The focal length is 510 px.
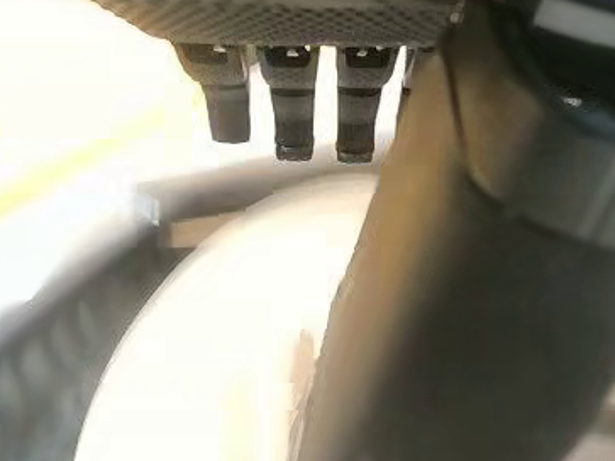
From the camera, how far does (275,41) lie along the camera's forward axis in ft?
0.26

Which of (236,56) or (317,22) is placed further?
(236,56)

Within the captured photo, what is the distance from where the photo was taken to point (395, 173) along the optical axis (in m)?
0.07

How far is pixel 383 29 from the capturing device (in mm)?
70

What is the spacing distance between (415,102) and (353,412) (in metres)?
0.05

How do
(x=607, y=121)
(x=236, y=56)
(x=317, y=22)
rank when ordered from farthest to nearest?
(x=236, y=56)
(x=317, y=22)
(x=607, y=121)

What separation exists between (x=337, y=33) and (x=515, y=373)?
5.4cm

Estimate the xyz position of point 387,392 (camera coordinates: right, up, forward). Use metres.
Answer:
(0.012, -0.024, 0.079)

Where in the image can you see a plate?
(210, 422)

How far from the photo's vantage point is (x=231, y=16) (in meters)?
0.07

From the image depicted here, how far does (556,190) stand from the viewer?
0.05 meters

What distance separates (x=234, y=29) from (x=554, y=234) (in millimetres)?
53

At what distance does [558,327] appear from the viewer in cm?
6.4

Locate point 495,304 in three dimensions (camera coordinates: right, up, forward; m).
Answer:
(0.024, -0.009, 0.065)

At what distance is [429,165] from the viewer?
2.48 inches

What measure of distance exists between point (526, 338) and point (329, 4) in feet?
0.16

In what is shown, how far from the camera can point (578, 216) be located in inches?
2.16
